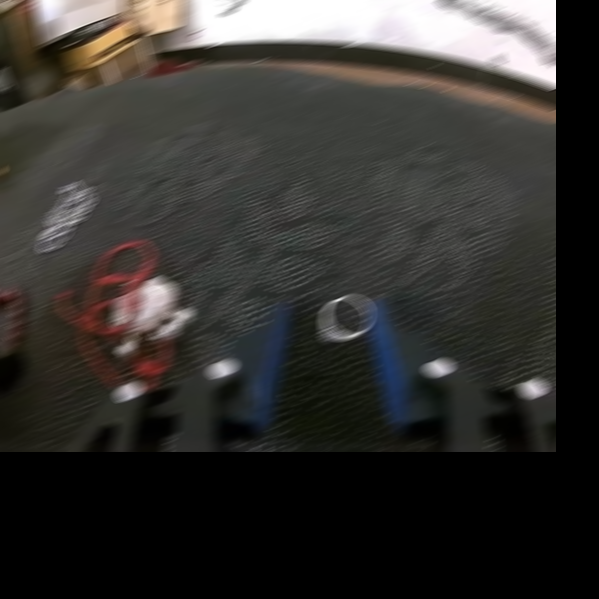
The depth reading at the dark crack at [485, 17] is 86.1 cm.
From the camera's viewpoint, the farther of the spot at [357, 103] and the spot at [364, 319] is the spot at [357, 103].
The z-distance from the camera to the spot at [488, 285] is 11.8 cm.
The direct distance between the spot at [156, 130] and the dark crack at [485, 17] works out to 135.1 cm.
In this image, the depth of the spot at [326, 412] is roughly 9.9 cm.
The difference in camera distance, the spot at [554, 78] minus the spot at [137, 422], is 80.7 cm.
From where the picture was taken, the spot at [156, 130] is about 24.0 cm away.
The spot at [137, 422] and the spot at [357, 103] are 23.8 cm apart.
